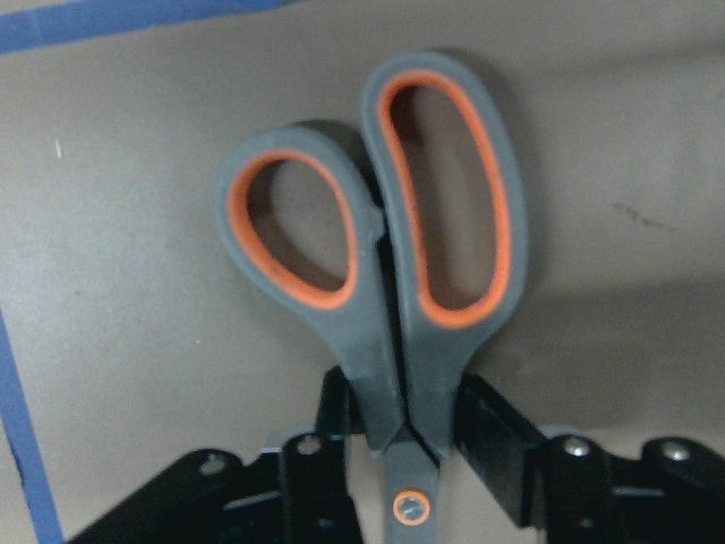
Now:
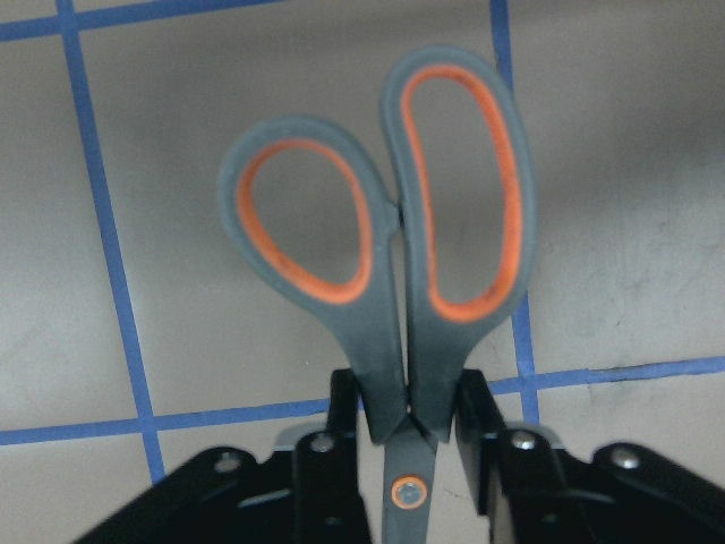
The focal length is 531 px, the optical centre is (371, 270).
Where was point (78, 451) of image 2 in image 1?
out of view
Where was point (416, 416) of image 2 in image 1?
moved
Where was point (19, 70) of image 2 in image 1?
out of view
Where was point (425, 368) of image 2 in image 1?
moved
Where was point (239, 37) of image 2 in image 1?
out of view
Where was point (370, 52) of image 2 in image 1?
out of view
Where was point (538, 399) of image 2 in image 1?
out of view
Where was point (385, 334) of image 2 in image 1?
moved
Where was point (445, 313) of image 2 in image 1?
moved
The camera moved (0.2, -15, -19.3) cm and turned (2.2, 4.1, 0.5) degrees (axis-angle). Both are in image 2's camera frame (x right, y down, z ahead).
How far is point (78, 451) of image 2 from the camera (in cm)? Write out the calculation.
Same point in image 1: out of view, so can't triangulate
Depth ≈ 34.4 cm
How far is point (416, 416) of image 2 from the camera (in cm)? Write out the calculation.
Same point in image 1: it moved, so can't triangulate
Depth ≈ 14.7 cm
